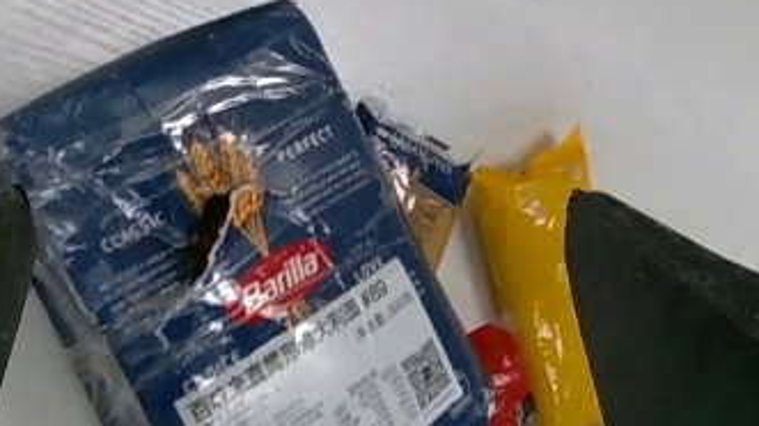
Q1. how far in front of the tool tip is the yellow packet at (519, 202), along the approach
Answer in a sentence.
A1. Along the tool axis, the yellow packet at (519, 202) sits beyond the tool tip by 18.3 cm.

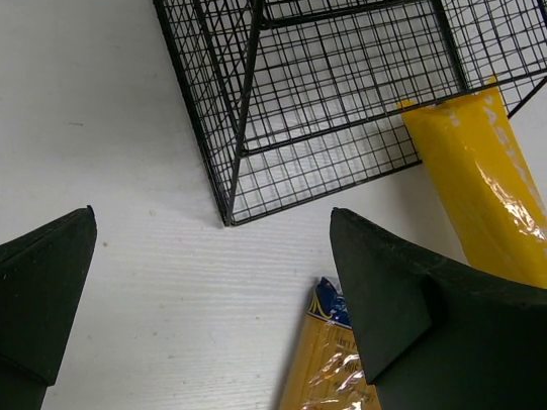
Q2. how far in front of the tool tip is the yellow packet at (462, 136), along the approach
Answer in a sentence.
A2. Along the tool axis, the yellow packet at (462, 136) sits beyond the tool tip by 11.2 cm.

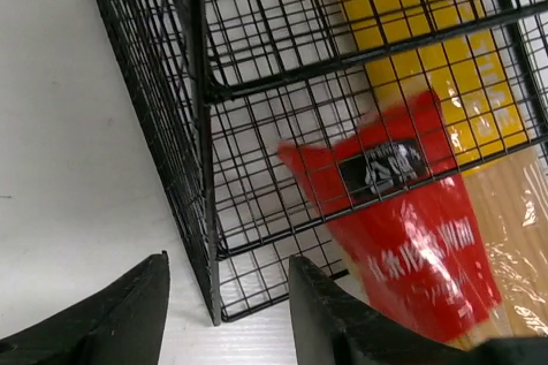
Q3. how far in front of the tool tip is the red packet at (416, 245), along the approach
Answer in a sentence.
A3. Along the tool axis, the red packet at (416, 245) sits beyond the tool tip by 2.5 cm.

